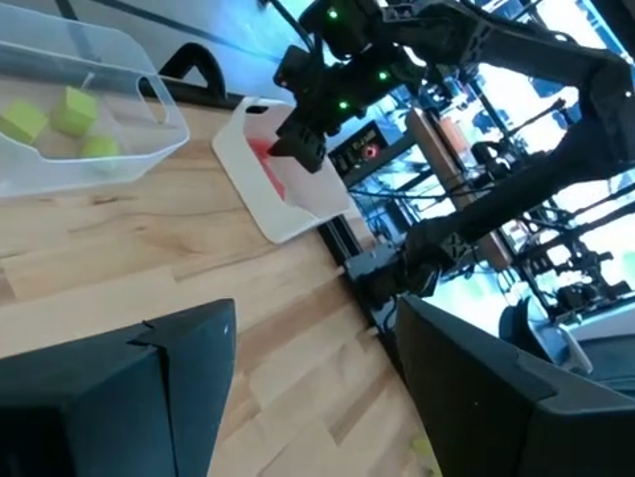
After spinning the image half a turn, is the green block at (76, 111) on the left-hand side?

no

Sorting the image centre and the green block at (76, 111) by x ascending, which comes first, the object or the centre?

the object

